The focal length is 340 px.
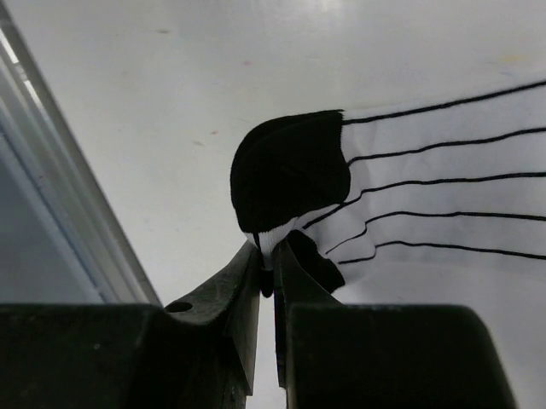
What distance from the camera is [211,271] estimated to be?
9.46 inches

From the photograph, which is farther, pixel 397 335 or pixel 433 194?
pixel 433 194

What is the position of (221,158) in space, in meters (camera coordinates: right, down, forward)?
(-0.033, -0.025, 0.188)

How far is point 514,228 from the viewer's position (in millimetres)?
137

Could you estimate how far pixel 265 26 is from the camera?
5.70 inches

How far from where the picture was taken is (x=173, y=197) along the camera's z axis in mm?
221

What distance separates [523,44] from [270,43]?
94mm

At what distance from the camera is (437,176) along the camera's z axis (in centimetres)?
14.1

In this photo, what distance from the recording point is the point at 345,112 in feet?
0.48

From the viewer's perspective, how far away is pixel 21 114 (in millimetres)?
247

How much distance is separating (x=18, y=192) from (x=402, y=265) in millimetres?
334

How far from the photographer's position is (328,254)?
178 mm

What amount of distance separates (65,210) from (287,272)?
0.853ft

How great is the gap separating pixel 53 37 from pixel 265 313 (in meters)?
0.22

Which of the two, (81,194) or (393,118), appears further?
(81,194)

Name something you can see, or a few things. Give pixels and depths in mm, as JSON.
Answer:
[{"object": "white striped sock", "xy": [444, 170], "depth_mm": 138}]

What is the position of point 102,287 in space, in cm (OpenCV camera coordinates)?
(-17.0, 8.1, 31.9)

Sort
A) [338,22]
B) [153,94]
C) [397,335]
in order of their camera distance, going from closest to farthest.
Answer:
1. [397,335]
2. [338,22]
3. [153,94]
